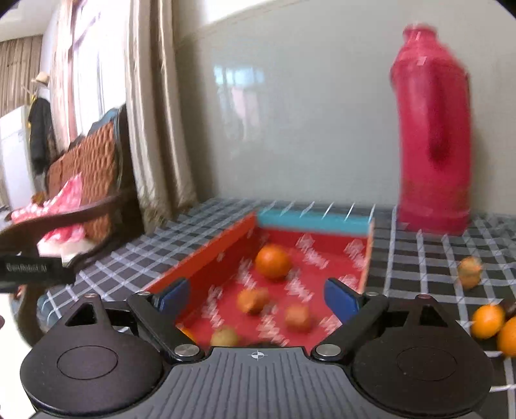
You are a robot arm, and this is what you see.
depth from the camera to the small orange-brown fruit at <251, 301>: 22.9 centimetres.
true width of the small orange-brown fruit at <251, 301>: 3.4 centimetres.
